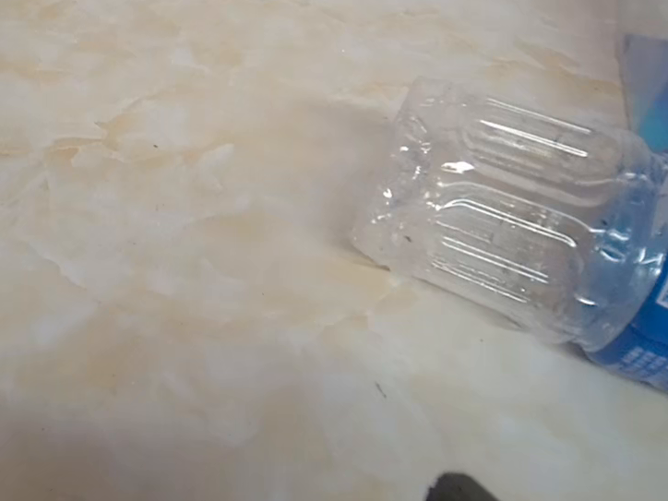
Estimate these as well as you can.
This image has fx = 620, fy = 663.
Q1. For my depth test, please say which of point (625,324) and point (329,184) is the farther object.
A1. point (329,184)

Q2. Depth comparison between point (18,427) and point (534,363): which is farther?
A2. point (534,363)

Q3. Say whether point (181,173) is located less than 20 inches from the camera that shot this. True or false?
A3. true

